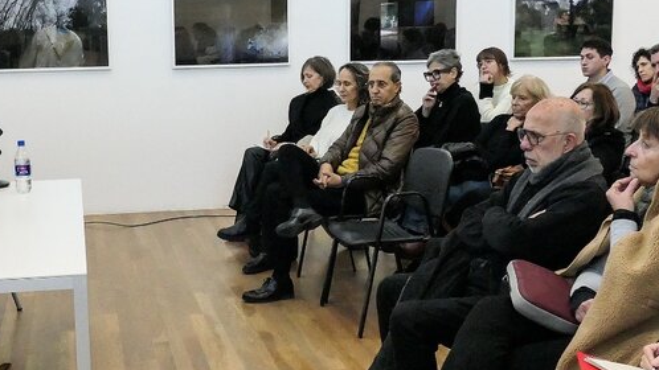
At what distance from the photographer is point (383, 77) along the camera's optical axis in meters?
5.26

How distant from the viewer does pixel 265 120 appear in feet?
24.9

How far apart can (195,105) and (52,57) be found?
122cm

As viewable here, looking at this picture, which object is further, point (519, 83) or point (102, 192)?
point (102, 192)

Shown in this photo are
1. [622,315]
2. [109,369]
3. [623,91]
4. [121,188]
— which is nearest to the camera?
[622,315]

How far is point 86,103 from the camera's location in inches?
281

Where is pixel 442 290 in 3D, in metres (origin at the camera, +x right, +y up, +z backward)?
(0.41, -0.38, -3.36)

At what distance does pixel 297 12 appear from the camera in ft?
24.6

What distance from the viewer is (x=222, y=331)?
453cm

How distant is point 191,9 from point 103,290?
2.88 metres

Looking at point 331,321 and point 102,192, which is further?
point 102,192

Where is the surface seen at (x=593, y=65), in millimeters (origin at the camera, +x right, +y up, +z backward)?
(1799, 827, -6493)

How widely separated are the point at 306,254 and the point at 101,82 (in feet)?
7.61

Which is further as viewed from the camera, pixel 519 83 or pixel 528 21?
pixel 528 21

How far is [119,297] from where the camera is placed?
5064 mm

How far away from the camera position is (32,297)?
5.01m

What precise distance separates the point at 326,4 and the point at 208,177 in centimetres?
175

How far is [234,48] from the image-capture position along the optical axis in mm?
7396

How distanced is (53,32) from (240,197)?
2055mm

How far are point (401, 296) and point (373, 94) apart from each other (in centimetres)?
201

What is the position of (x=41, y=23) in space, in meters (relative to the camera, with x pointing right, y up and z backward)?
(-2.27, 1.28, -6.90)

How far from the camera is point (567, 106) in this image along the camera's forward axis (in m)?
3.25

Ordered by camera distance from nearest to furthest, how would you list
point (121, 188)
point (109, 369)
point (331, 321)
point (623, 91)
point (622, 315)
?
1. point (622, 315)
2. point (109, 369)
3. point (331, 321)
4. point (623, 91)
5. point (121, 188)
